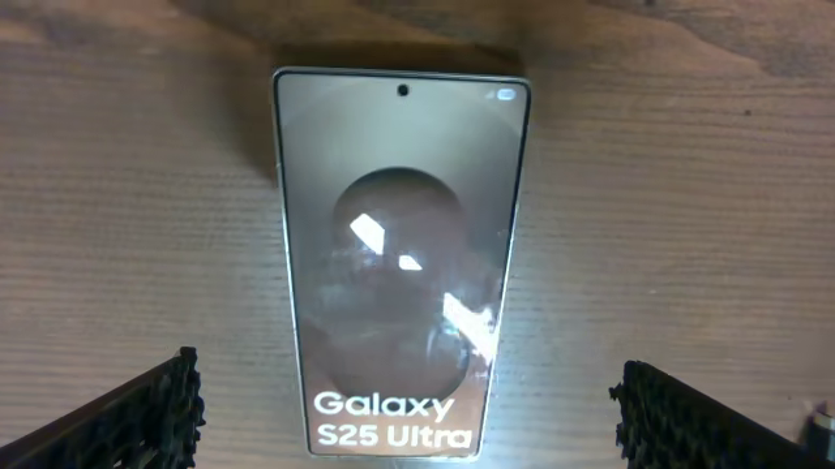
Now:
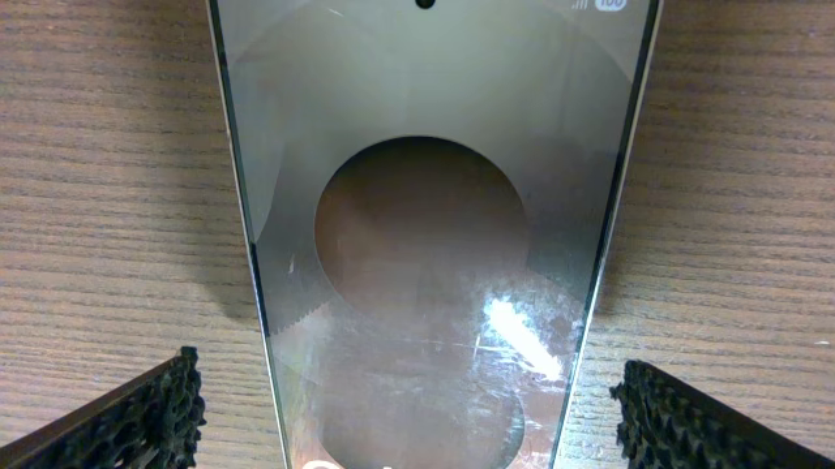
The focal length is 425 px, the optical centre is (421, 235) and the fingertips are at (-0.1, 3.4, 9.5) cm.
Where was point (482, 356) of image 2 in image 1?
[438, 306]
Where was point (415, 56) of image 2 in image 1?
[393, 121]
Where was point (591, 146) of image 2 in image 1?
[498, 173]
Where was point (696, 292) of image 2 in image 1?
[573, 262]
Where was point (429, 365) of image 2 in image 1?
[403, 315]
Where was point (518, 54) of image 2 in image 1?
[453, 120]
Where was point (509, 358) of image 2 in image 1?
[456, 307]
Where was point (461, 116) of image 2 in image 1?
[423, 155]
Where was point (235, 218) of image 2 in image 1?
[276, 219]
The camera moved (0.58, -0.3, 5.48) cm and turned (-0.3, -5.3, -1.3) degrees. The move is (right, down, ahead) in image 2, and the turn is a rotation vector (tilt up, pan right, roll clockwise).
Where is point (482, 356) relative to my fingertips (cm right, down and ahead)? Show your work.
Same point in image 1: (438, 306)
Lens distortion: small
With the camera's turn undone = (438, 306) rotated by (0.3, 5.3, 1.3) degrees = (476, 305)
Parallax in y = 305 − 356 = -51 px
Pixels from centre = 305 − 235 = 70 px
Depth = (focal length × move down − pixels from centre × move ahead) / parallax = (425 × (-0.3) − 70 × 5.48) / (-51) = (-127.5 − 383.6) / (-51) = -511.1 / (-51) = 10.0 cm
Right of the camera = (x − centre x) × depth / focal length = (482 − 421) × 10.0 / 425 = 1.4 cm
Down from the camera = (y − centre y) × depth / focal length = (356 − 235) × 10.0 / 425 = 2.8 cm
From the fingertips = (right, down, depth) − fingertips = (1.4, 2.8, 10.0) − (-0.1, 3.4, 9.5) = (1.5, -0.6, 0.5) cm
Between the fingers? maybe
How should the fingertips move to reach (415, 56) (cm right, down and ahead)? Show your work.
Same point in image 1: (393, 121)
Lens distortion: small
With the camera's turn undone = (393, 121) rotated by (0.3, 5.3, 1.3) degrees = (435, 119)
Parallax in y = 119 − 56 = 63 px
Pixels from centre = 119 − 235 = -116 px
Depth = (focal length × move down − pixels from centre × move ahead) / parallax = (425 × (-0.3) − (-116) × 5.48) / 63 = (-127.5 − (-635.68)) / 63 = 508.18 / 63 = 8.1 cm
Right of the camera = (x − centre x) × depth / focal length = (415 − 421) × 8.1 / 425 = -0.1 cm
Down from the camera = (y − centre y) × depth / focal length = (56 − 235) × 8.1 / 425 = -3.4 cm
From the fingertips = (right, down, depth) − fingertips = (-0.1, -3.4, 8.1) − (-0.1, 3.4, 9.5) = (0.0, -6.8, -1.4) cm
Between the fingers? no
